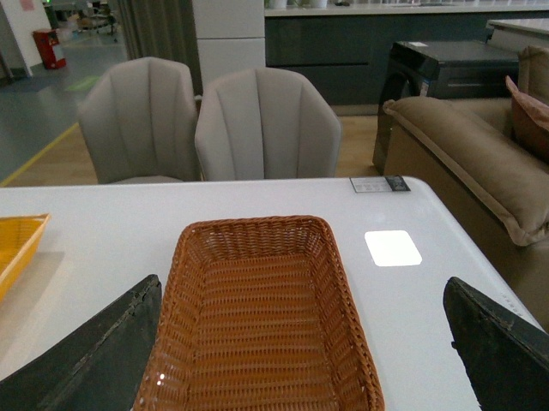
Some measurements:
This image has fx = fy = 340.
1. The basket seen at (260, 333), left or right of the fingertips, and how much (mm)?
left by 28 mm
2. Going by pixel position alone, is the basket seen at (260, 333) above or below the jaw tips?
below
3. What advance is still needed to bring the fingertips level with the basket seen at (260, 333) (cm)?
23.8 cm
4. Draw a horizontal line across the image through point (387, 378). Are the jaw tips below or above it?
above
